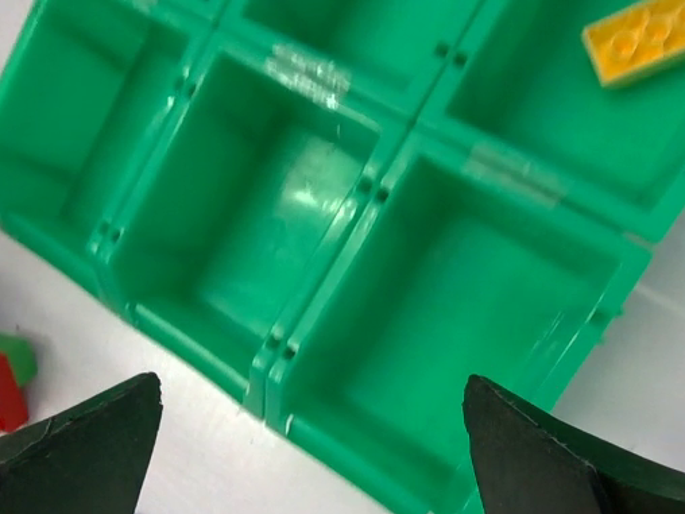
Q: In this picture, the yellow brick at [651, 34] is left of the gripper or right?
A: right
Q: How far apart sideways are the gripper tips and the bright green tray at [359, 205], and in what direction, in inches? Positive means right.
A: 0.7
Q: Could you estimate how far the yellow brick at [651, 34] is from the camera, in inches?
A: 10.7
